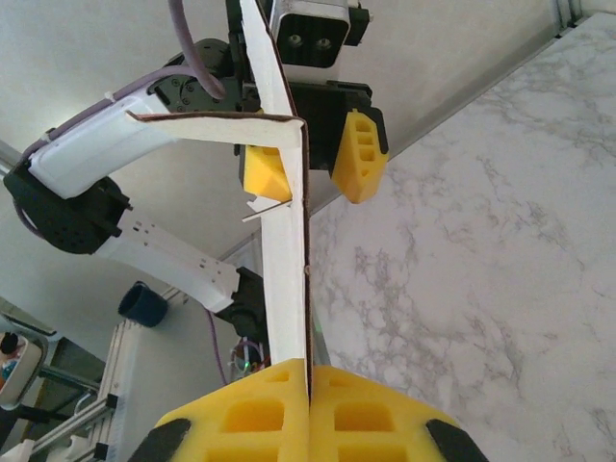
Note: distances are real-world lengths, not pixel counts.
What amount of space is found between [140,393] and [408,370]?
0.62 metres

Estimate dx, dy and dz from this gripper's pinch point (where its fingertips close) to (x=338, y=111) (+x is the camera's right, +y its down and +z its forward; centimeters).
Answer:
(2.2, -12.6, 18.3)

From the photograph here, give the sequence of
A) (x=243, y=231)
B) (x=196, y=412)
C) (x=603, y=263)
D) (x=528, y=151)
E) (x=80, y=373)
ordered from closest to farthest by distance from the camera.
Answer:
(x=196, y=412) → (x=603, y=263) → (x=528, y=151) → (x=243, y=231) → (x=80, y=373)

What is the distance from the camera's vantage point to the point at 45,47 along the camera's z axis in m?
0.61

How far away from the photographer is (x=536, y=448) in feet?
1.24

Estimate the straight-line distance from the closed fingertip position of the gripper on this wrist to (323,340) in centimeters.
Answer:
54.0

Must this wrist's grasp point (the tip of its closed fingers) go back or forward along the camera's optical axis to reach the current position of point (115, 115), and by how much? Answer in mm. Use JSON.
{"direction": "forward", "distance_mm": 262}

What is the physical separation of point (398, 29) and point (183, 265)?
0.58 meters

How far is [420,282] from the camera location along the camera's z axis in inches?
22.49

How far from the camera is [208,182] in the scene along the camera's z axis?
32.17 inches

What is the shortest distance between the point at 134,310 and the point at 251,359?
37.3cm

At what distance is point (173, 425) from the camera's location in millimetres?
62

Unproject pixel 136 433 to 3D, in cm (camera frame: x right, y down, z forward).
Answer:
(-34.4, 40.0, 75.4)

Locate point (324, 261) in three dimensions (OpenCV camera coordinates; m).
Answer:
(0.033, 0.052, 0.723)

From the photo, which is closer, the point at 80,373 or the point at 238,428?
the point at 238,428

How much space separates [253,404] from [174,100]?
1.068ft

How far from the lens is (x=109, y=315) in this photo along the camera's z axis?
1930 millimetres

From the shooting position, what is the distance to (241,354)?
0.71m

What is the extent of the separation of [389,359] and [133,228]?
15.31 inches

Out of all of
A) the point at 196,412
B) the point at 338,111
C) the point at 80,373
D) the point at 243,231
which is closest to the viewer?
the point at 196,412

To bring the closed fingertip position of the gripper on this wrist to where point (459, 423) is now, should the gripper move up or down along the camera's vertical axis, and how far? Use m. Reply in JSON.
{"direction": "down", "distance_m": 0.180}

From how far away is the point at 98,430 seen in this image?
833 mm

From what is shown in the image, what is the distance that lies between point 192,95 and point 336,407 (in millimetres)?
320

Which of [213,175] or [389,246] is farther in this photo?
[213,175]

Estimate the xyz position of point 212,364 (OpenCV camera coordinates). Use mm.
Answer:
(-188, 257, 745)

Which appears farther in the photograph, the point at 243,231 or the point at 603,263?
the point at 243,231

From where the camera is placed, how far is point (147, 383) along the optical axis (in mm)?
832
